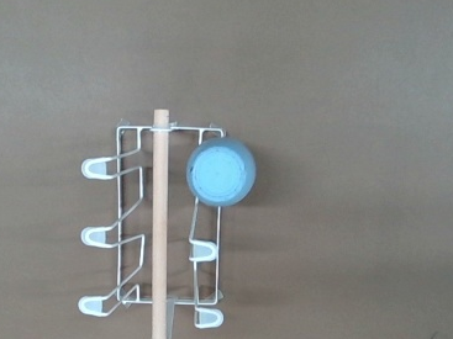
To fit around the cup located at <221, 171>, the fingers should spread 0.066 m.
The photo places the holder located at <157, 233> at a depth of 0.452 m.
